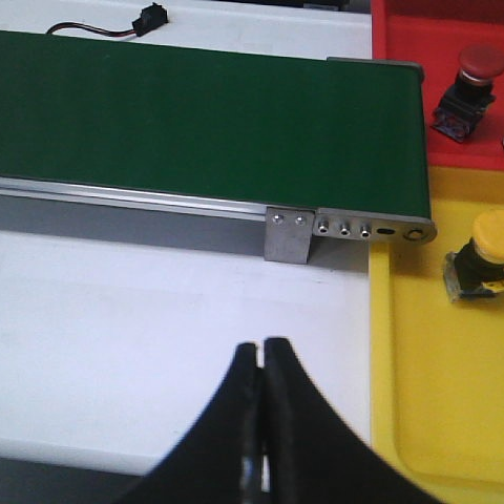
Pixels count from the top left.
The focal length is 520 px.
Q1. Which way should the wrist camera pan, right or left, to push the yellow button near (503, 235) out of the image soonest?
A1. left

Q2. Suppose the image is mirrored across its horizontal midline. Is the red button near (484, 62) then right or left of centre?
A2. right

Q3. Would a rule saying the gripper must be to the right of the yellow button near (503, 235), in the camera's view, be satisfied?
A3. no

